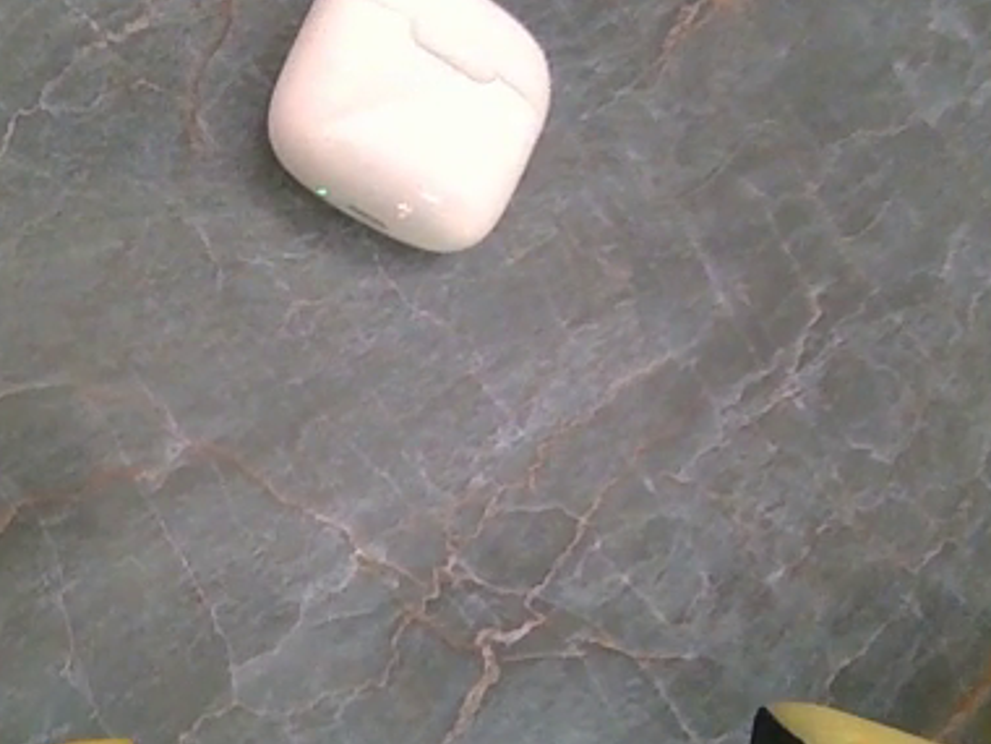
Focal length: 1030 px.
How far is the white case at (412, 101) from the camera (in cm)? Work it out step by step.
Actual size ~ 4.4 cm
Endpoints: (296, 43), (527, 158)
Size in the image = sqrt((527 - 296)**2 + (158 - 43)**2) = 258 px
Distance = focal length * actual size / size in the image = 1030 * 4.4 / 258 = 17.6 cm
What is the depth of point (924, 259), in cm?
23.8
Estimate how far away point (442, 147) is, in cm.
17.1
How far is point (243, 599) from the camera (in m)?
0.17
